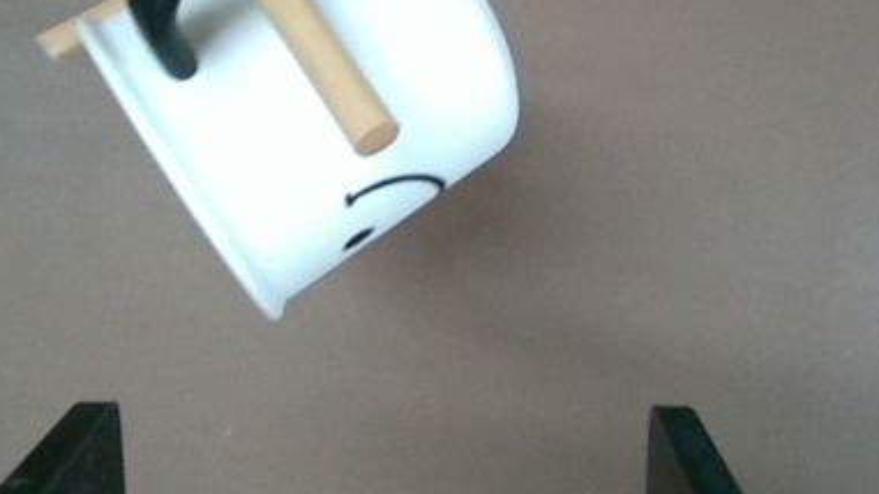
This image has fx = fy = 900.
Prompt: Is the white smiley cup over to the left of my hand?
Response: yes

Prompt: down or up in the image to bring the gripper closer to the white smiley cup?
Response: up

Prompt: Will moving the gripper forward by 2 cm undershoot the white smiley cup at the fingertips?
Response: yes

